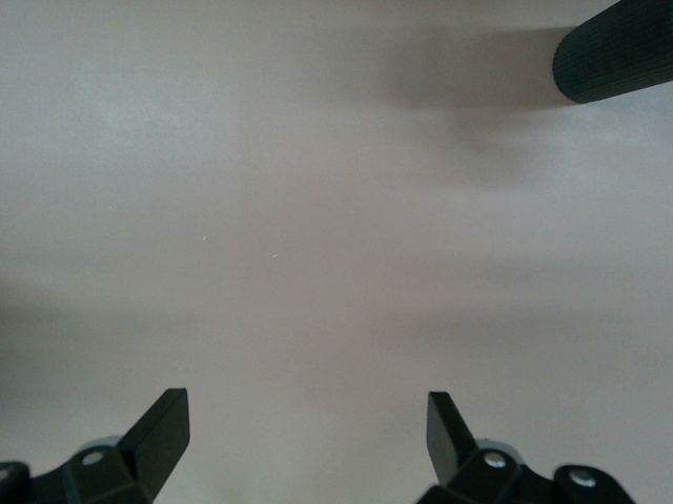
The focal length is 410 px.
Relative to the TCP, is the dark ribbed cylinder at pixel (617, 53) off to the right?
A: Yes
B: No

A

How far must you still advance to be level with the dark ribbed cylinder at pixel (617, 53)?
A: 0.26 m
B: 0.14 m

A

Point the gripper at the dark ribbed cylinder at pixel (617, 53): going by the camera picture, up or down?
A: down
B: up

B

